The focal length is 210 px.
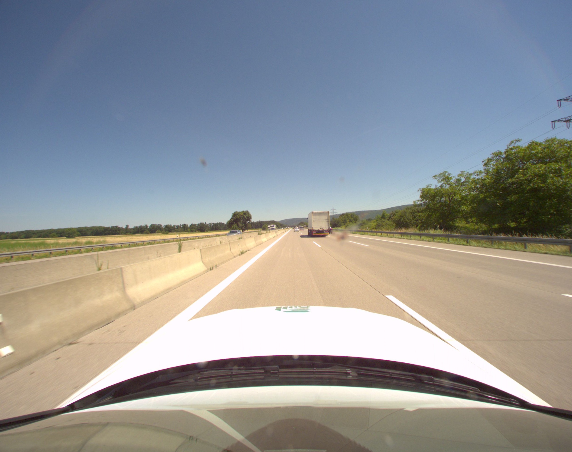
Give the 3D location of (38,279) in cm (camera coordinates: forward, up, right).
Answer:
(462, -116, -543)

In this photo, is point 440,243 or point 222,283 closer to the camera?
point 222,283

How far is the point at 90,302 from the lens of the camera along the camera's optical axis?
3.46 meters

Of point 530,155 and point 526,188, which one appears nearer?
point 526,188

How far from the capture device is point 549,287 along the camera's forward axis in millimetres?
5006

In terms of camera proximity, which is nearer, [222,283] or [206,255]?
[222,283]

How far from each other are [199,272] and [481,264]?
33.3ft

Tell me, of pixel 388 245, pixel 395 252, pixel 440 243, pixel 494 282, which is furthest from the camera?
pixel 440 243

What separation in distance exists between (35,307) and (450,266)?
10.5 m

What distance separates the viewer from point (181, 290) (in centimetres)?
532

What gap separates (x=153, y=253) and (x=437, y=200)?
35139 mm

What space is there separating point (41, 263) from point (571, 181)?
27781 mm

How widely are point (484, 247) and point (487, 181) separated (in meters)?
11.6

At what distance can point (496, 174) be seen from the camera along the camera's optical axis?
70.9 feet

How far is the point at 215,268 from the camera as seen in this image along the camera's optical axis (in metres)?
8.14

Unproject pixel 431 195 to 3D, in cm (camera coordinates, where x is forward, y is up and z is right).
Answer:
(3029, 404, 2010)

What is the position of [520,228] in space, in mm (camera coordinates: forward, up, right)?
(20677, -344, 22219)

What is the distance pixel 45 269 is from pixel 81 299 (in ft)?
8.54

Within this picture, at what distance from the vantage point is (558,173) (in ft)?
54.6

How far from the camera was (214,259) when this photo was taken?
8.69 m

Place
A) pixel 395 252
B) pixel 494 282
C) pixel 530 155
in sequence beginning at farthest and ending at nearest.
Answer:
pixel 530 155
pixel 395 252
pixel 494 282

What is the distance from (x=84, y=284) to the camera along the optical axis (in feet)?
11.2

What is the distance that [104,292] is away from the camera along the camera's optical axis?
3728 mm
